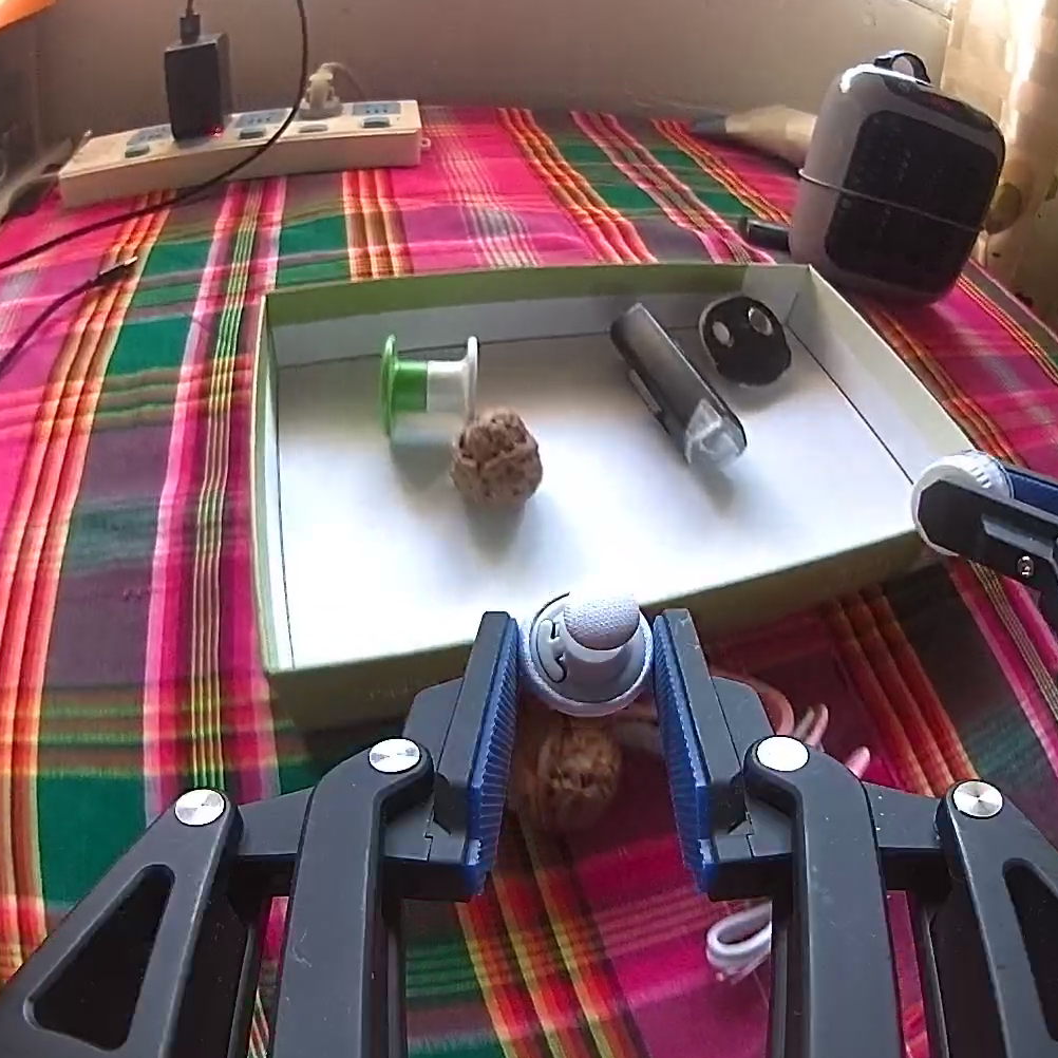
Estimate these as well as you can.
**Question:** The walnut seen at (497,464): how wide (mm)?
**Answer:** Approx. 25mm

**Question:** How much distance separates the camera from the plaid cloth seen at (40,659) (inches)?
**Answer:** Approx. 5.3in

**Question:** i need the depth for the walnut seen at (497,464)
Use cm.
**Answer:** Approx. 18.3cm

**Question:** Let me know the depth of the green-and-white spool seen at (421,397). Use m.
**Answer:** Approx. 0.202m

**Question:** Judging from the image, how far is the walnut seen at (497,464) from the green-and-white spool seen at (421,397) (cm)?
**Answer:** Approx. 3.9cm

